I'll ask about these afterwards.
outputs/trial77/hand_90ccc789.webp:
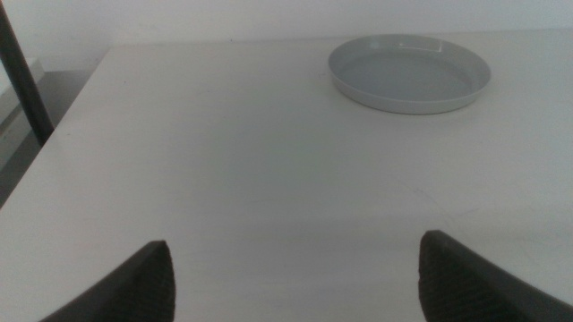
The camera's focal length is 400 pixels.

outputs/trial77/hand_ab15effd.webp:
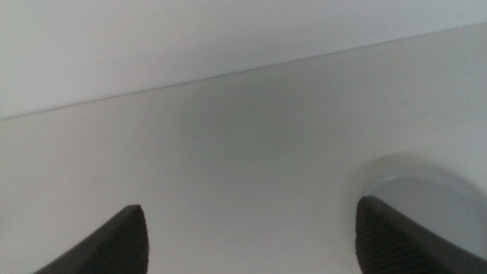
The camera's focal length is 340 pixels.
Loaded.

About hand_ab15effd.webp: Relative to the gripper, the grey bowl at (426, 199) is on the right.
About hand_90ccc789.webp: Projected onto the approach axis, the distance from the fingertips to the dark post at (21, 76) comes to 0.27 m.
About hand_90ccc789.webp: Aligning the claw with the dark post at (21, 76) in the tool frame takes 0.24 m left and 0.01 m up.
